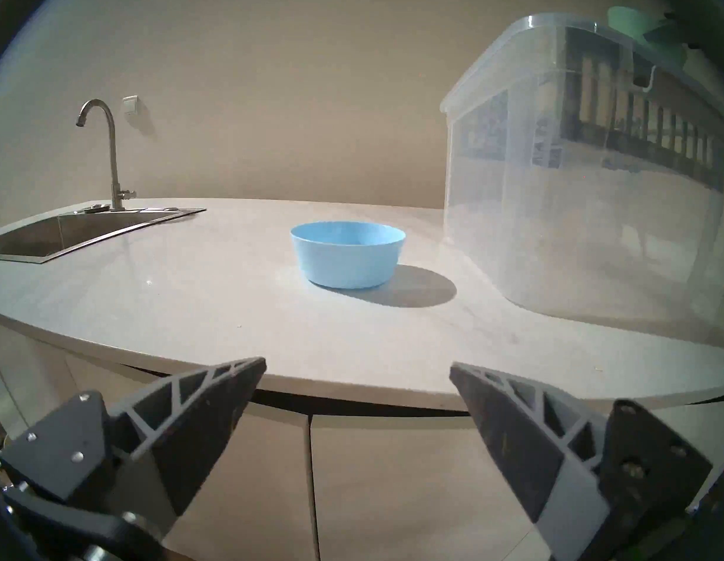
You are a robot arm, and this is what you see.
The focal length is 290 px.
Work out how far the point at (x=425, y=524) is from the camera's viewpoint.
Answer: 0.162 m
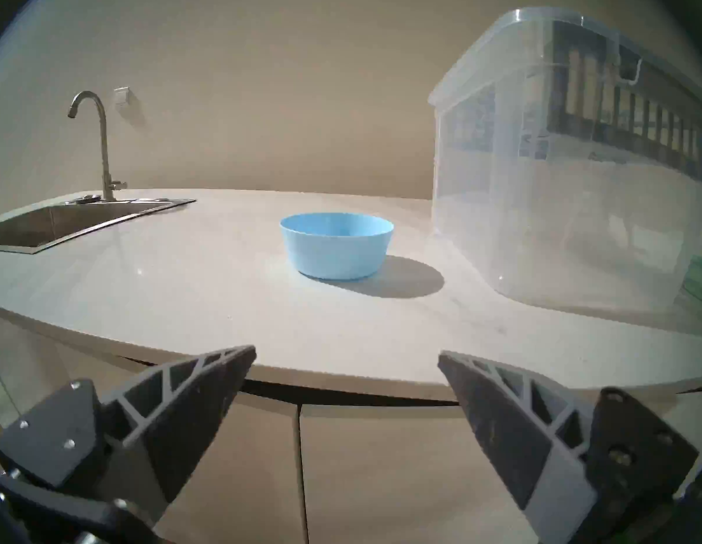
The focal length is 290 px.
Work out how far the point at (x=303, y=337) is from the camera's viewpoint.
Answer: 0.185 m
